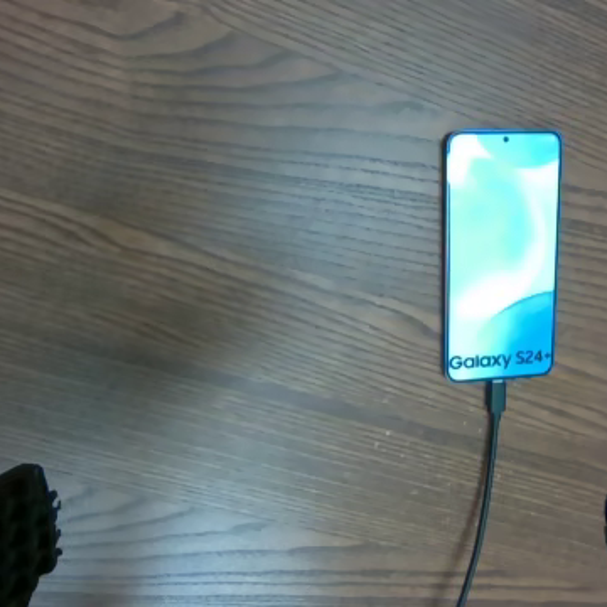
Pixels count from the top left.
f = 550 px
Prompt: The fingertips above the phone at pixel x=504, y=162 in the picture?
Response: no

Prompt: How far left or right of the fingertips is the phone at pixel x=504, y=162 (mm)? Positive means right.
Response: 116

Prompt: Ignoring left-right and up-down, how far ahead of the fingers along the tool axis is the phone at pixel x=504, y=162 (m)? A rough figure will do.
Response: 0.27

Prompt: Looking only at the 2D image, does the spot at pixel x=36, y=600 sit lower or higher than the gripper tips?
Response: lower

